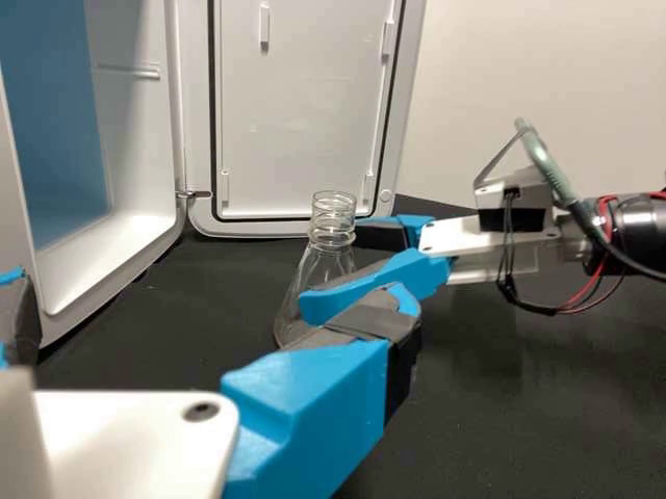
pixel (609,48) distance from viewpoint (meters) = 0.650
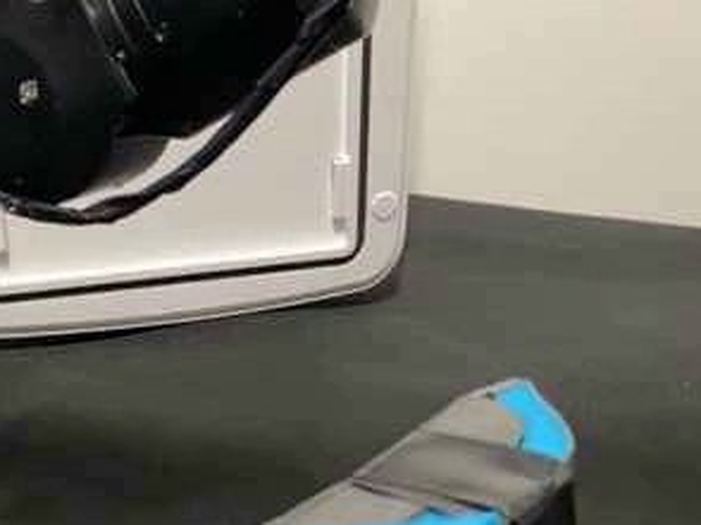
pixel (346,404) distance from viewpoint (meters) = 0.514
